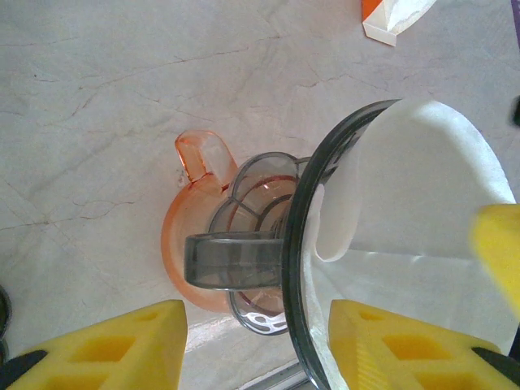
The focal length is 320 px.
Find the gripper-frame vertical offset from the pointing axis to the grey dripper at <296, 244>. up by 0.8 inches
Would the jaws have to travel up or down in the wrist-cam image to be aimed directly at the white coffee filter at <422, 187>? up
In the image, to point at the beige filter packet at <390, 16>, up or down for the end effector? up
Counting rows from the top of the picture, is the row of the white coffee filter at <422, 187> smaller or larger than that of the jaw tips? smaller
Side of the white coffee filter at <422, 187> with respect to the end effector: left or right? right
